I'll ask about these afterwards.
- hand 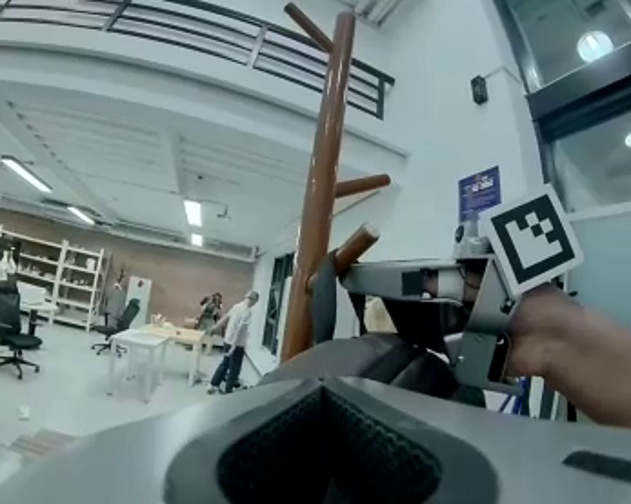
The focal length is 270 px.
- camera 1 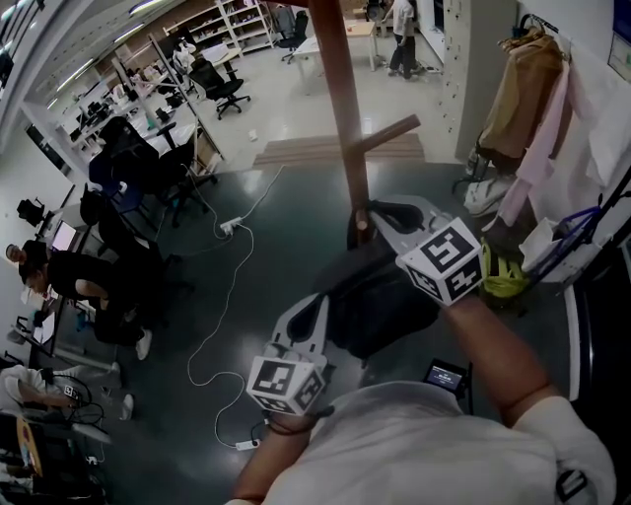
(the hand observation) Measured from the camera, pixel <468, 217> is 1.57 m away.
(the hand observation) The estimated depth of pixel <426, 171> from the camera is 2.00 m.
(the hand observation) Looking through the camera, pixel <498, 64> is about 1.43 m away.
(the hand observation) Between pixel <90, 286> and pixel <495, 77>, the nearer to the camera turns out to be pixel <495, 77>.
